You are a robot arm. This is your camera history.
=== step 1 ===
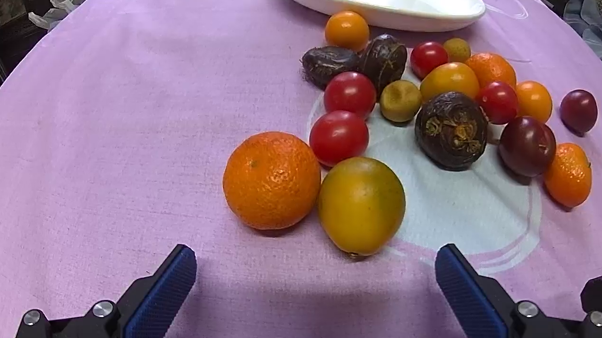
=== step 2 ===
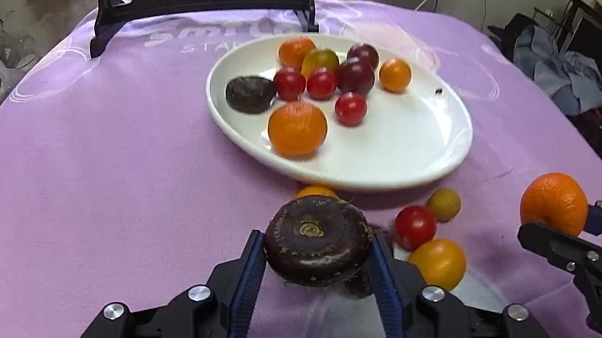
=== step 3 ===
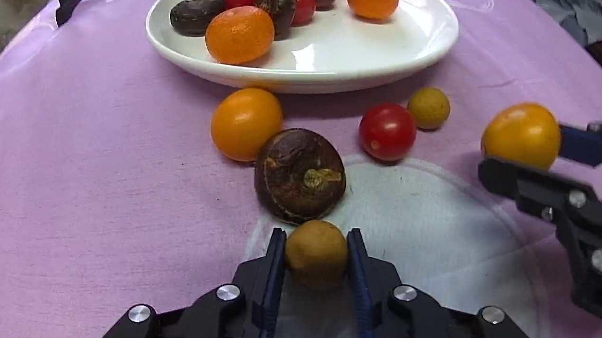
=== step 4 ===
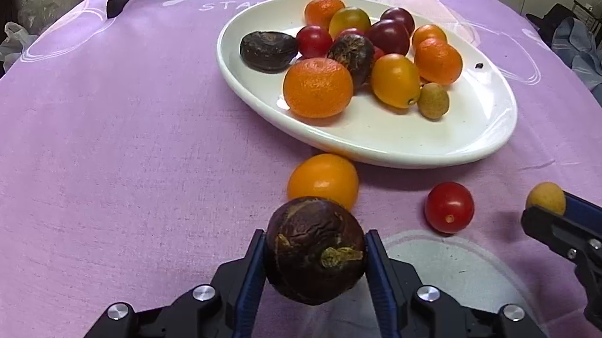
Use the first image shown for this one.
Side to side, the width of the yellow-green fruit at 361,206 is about 0.038 m.
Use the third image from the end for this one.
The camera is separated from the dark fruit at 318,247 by 0.105 m.
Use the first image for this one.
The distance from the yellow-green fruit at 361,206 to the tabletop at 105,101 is 0.207 m.
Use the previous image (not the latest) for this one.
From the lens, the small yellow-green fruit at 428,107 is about 0.160 m away.
